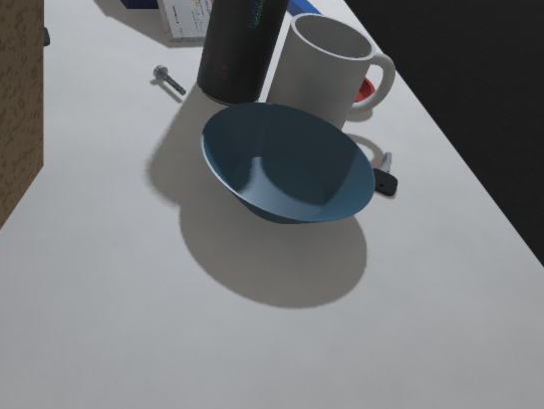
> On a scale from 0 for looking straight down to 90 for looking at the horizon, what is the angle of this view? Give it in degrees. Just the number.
49
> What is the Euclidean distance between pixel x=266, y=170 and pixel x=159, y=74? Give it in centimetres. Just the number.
12
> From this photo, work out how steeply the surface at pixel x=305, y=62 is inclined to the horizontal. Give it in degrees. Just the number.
90
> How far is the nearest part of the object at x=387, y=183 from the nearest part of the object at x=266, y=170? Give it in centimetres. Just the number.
3
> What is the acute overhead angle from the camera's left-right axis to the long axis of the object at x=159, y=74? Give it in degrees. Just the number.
45
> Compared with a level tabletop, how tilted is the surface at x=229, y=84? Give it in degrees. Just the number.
90
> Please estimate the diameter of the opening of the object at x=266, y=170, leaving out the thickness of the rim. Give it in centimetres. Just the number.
11
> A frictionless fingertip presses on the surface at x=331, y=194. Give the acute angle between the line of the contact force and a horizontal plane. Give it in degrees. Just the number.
42
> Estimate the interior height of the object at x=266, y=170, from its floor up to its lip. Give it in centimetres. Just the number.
3
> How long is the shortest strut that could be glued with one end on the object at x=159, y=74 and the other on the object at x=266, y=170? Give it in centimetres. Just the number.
6
